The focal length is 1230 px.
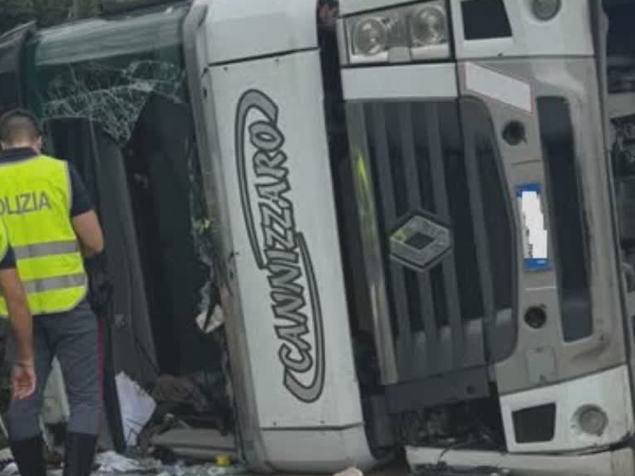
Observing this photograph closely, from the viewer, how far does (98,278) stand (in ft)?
18.1

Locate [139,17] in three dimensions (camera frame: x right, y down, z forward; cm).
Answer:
(-80, -100, 555)

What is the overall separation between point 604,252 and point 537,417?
706 millimetres

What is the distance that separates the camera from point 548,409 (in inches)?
192

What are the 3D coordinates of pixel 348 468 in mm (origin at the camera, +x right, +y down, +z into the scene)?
(135, 986, 5259)

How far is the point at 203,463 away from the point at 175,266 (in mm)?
924

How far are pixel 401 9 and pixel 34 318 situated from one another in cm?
199

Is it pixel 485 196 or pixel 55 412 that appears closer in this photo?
pixel 485 196

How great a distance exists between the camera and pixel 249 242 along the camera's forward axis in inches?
207

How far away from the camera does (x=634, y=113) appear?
17.8ft

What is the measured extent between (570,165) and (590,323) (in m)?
0.63

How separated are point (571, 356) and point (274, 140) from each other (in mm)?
1517

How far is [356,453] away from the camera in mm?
5262

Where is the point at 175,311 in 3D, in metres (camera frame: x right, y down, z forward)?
(-0.66, 0.34, 5.74)

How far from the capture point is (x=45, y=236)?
5.05 meters

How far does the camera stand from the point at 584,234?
4.81m

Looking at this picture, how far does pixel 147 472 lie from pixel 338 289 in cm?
133

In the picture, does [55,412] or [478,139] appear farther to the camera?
[55,412]

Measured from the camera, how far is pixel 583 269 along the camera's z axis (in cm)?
484

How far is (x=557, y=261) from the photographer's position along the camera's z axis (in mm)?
4854
